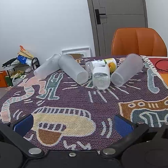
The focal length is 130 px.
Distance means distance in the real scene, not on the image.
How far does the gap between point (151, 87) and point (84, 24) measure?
1.590 meters

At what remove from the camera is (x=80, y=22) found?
66.39 inches

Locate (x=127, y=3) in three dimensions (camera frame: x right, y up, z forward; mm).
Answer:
(649, 1141, 1457)

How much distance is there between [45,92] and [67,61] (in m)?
0.171

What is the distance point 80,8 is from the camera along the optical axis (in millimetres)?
1582

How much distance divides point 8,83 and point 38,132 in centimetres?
224.5

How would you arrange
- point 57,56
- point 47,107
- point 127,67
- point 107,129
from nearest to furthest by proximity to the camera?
point 107,129
point 47,107
point 127,67
point 57,56

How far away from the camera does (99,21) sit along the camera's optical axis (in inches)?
64.53

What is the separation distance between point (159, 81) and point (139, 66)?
3.98 inches

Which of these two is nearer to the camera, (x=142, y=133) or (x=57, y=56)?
(x=142, y=133)

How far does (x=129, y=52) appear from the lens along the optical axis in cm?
90.3

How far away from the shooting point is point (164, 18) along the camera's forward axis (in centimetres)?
102.6

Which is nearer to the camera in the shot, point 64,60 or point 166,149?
point 166,149

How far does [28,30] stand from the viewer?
1792mm

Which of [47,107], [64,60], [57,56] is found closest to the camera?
[47,107]

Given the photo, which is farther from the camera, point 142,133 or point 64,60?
point 64,60

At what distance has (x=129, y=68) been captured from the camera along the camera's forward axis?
1.385ft

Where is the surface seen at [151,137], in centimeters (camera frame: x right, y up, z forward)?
(5.0, -3.9, 7.7)

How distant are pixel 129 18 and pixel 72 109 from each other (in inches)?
68.06

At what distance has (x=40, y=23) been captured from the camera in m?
1.729

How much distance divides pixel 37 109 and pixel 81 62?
404mm

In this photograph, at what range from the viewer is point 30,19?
1.703 m

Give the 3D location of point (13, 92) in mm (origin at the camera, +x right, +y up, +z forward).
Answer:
(-306, -36, 484)
